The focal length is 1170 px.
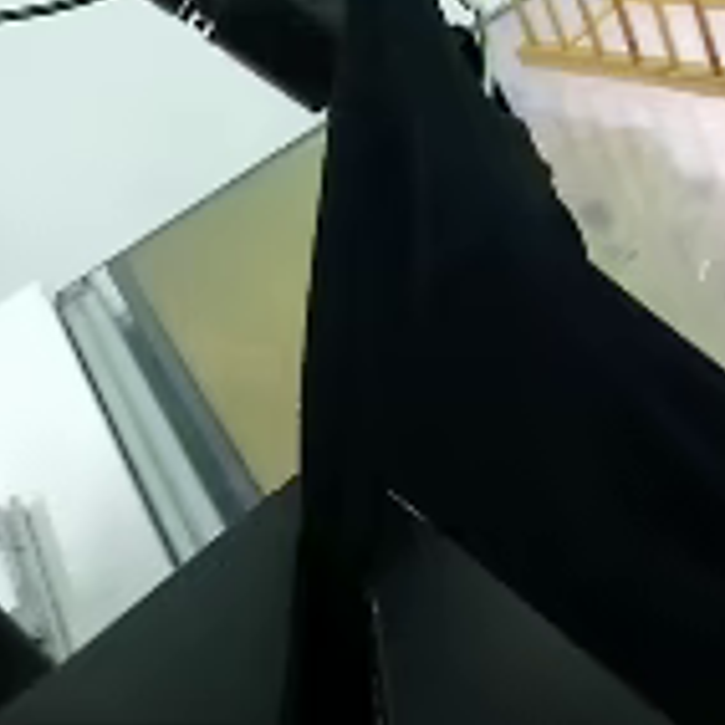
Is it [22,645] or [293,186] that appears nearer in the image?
[22,645]

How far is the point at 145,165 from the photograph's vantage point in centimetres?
122.3

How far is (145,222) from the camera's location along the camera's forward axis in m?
1.255

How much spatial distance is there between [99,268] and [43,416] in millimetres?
237

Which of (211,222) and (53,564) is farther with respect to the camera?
(211,222)

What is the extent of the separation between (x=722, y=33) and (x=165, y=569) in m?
0.617

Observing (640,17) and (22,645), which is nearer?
(22,645)

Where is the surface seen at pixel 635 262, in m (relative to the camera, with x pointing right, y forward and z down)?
(0.187, 0.809, -0.068)

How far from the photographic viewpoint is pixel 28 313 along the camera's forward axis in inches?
45.96

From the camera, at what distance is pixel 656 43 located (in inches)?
39.35

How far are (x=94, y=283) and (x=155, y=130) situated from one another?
179 millimetres

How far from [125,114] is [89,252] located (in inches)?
6.17

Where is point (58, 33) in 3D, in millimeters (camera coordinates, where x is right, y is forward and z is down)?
(-299, 1146, -324)

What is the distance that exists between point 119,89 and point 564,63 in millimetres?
445

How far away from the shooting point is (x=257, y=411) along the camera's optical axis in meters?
0.872

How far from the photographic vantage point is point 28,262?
1251 mm

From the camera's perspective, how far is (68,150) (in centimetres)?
120.3

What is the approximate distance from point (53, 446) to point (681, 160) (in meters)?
0.542

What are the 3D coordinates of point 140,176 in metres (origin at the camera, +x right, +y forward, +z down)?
(-0.234, 1.228, -0.196)

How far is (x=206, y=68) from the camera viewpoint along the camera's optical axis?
119.1 cm

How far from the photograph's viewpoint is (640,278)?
0.796 m
